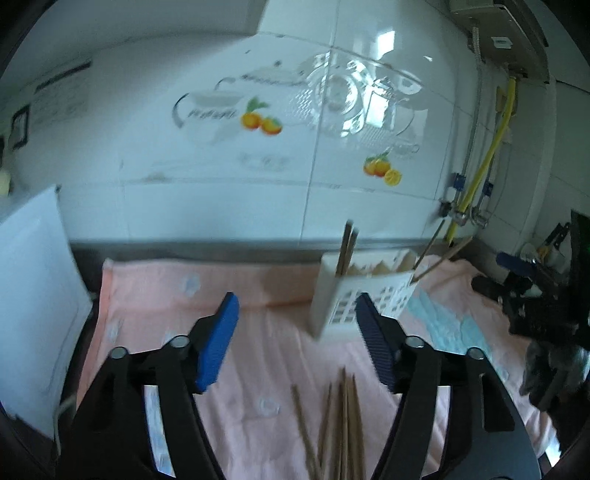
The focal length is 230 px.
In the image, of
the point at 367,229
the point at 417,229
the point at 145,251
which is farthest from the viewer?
the point at 417,229

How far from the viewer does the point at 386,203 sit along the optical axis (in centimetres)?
45.2

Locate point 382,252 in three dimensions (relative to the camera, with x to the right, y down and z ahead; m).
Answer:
(0.149, 0.023, 0.380)

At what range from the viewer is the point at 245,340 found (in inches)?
13.35

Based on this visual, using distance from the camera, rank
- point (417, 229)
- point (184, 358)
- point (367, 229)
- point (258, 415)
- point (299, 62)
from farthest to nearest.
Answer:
point (417, 229)
point (367, 229)
point (299, 62)
point (258, 415)
point (184, 358)

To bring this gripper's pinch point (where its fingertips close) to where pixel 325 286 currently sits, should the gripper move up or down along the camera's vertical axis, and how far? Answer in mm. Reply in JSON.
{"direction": "down", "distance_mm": 36}

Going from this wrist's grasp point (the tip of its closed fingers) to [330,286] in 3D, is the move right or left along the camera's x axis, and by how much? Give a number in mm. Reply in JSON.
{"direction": "right", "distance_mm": 47}

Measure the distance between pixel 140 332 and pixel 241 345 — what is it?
182 millimetres

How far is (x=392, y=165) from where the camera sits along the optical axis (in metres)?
0.412

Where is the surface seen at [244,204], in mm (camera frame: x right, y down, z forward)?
(-89, -58, 375)

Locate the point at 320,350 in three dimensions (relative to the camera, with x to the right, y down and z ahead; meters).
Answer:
(0.039, 0.185, 0.344)

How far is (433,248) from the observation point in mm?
537

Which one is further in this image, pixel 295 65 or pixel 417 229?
pixel 417 229

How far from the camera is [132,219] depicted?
324 mm

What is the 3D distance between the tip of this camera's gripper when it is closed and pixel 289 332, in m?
0.272

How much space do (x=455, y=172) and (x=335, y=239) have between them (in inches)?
14.65

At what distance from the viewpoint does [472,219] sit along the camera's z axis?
0.521m

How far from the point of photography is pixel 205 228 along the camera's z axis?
376 millimetres

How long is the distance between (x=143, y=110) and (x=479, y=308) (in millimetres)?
851

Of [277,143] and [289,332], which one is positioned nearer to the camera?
[277,143]

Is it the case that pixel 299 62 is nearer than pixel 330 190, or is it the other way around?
pixel 299 62

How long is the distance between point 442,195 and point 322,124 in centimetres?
36.8

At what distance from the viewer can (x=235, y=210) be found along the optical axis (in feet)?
1.233

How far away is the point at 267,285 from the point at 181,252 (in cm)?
16.6

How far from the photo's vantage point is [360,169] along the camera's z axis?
39.9 centimetres

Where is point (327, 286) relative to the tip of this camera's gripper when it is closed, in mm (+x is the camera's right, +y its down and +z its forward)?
(44, 33, 188)

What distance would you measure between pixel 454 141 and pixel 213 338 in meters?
0.606
